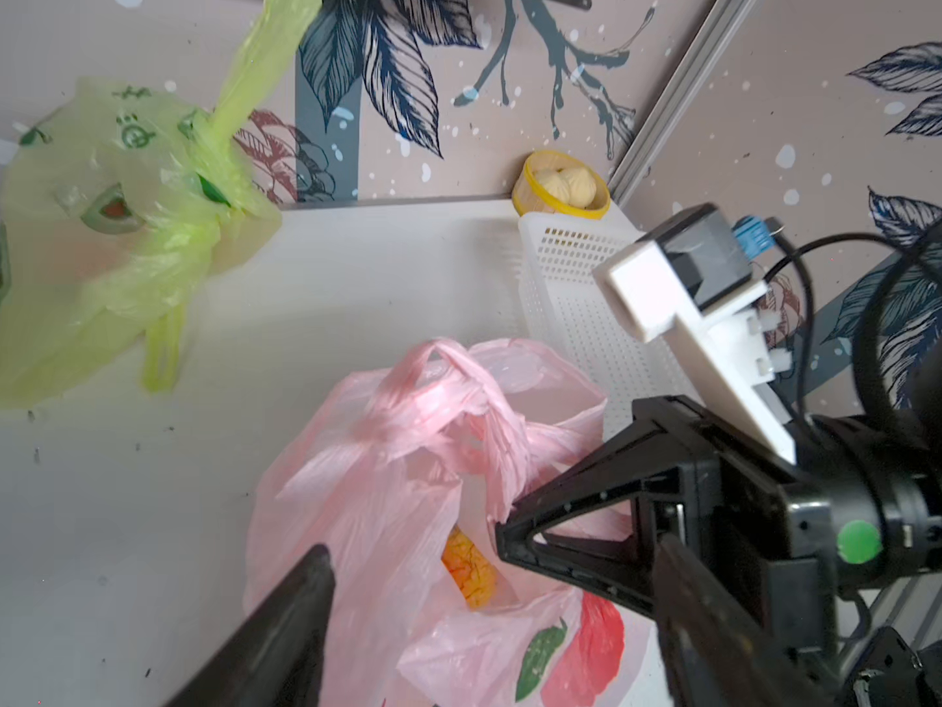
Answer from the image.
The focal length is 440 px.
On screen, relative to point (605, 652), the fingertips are higher.
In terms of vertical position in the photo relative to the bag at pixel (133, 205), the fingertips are further down.
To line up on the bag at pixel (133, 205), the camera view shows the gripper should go up.
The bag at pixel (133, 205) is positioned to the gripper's left.
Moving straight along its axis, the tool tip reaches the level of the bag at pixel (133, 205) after 25.1 cm.
